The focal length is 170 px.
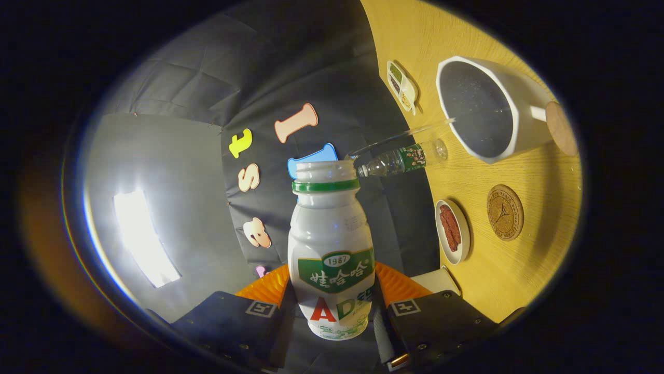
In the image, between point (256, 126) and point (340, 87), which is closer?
point (340, 87)

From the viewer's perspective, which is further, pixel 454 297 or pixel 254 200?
pixel 254 200

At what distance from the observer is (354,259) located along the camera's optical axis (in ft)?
0.279

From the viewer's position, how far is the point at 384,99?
0.670 metres

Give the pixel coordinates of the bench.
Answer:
[519, 259]

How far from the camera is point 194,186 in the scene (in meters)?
0.899

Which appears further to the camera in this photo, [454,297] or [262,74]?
[262,74]

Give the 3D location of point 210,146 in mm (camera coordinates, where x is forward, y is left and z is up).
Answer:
(983, 962, 412)

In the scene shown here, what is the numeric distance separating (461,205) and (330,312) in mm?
365

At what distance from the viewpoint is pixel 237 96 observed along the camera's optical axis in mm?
711

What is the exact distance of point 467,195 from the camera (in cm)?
25.7

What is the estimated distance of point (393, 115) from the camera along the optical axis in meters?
0.671

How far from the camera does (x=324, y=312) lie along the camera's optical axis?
0.085 m

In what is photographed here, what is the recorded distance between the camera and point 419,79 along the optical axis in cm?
23.9

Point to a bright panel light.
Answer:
[145,239]

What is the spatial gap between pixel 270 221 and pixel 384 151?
757 millimetres

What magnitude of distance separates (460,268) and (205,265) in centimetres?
149.5

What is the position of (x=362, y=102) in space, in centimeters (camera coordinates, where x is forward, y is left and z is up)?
(70.4, -12.2, 50.1)

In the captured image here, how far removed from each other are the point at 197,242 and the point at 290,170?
948 millimetres
